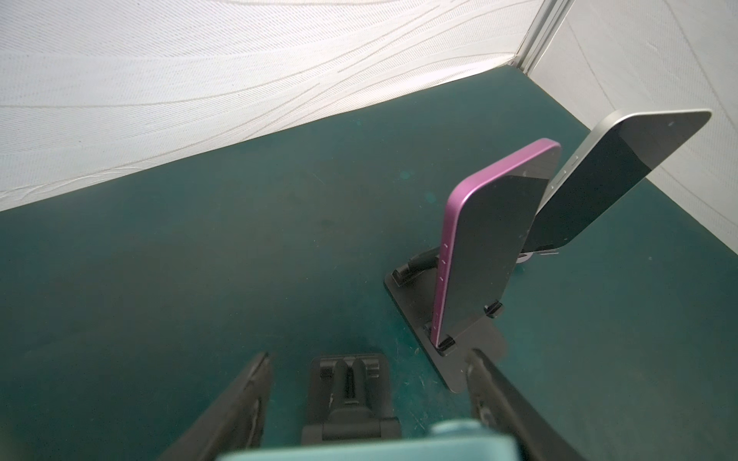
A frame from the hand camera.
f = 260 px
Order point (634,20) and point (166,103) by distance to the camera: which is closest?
Point (166,103).
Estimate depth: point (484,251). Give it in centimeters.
14.7 cm.
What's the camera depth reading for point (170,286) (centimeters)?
25.7 cm.
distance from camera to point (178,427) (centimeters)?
20.5 cm.
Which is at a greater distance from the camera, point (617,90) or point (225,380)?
Point (617,90).
